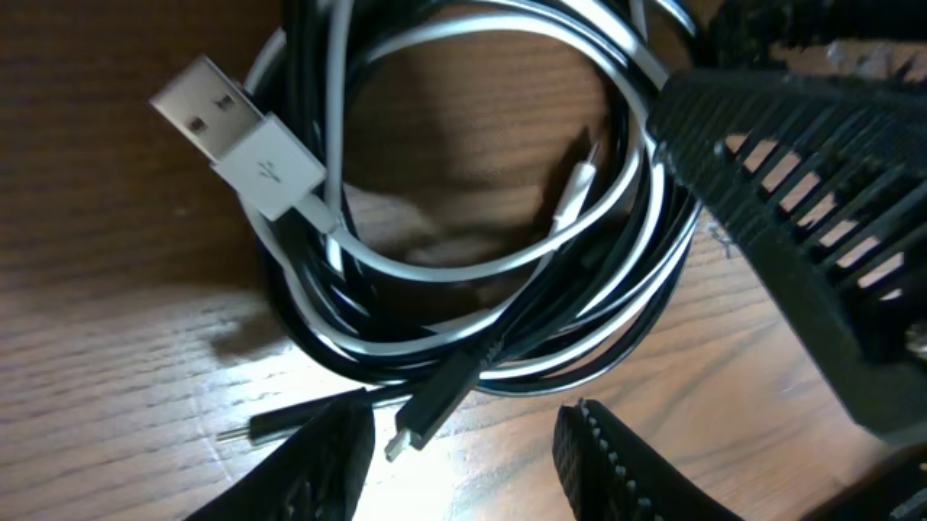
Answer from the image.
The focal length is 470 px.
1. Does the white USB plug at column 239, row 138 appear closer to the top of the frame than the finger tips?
Yes.
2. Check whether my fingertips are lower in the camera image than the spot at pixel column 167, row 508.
No.
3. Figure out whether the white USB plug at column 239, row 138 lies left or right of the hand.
Pretty sure it's left.
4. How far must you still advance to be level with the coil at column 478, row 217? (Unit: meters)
Roughly 0.049 m.
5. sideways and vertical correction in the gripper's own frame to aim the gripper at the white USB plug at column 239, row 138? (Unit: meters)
Move the gripper 0.037 m to the left and 0.056 m up.
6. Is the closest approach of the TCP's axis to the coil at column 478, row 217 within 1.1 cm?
no
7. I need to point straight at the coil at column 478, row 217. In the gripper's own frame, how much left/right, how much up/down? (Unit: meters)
In the gripper frame, pointing the fingers straight at the coil at column 478, row 217 calls for a shift of 0.004 m to the right and 0.027 m up.
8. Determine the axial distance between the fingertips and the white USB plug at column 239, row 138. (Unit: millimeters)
About 9 mm along the axis.
